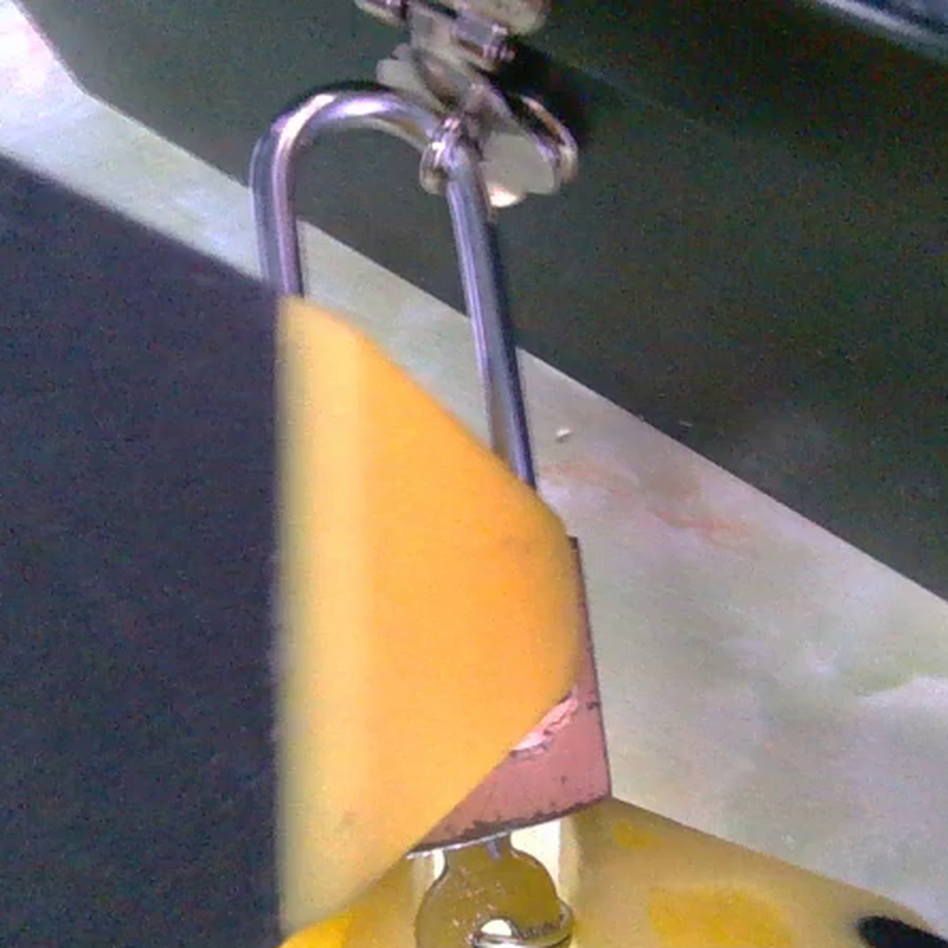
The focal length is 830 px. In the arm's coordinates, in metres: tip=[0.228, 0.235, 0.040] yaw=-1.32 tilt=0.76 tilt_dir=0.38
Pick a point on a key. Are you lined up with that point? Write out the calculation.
Key: at (474, 932)
Going straight down, the gripper lands at: (496, 837)
Offset right in the picture ~ -0.001 m
Offset up in the picture ~ -0.007 m
Picture right, in the arm's axes = (cos(yaw), sin(yaw)) = (cos(-1.32), sin(-1.32)) = (0.248, -0.969)
Picture up, in the arm's axes = (-sin(yaw), cos(yaw)) = (0.969, 0.248)
Move = offset right * picture right + offset up * picture up = -0.001 * (0.248, -0.969) + (-0.007) * (0.969, 0.248) = (-0.007, -0.001) m
Target = tip + move = (0.228, 0.235) + (-0.007, -0.001) = (0.221, 0.234) m
Length of the move = sqrt((-0.007)**2 + (-0.001)**2) = 0.007 m
Lined up (within 0.02 m)? 0.007 < 0.02, so yes
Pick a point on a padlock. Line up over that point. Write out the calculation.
Padlock: at (542, 772)
Going straight down, the gripper lands at: (496, 837)
Offset right in the picture ~ 0.007 m
Offset up in the picture ~ 0.007 m
Picture right, in the arm's axes = (cos(yaw), sin(yaw)) = (cos(-1.32), sin(-1.32)) = (0.248, -0.969)
Picture up, in the arm's axes = (-sin(yaw), cos(yaw)) = (0.969, 0.248)
Move = offset right * picture right + offset up * picture up = 0.007 * (0.248, -0.969) + 0.007 * (0.969, 0.248) = (0.009, -0.005) m
Target = tip + move = (0.228, 0.235) + (0.009, -0.005) = (0.237, 0.230) m
Length of the move = sqrt(0.009**2 + (-0.005)**2) = 0.010 m
Lined up before moving (within 0.02 m)? 0.010 < 0.02, so yes
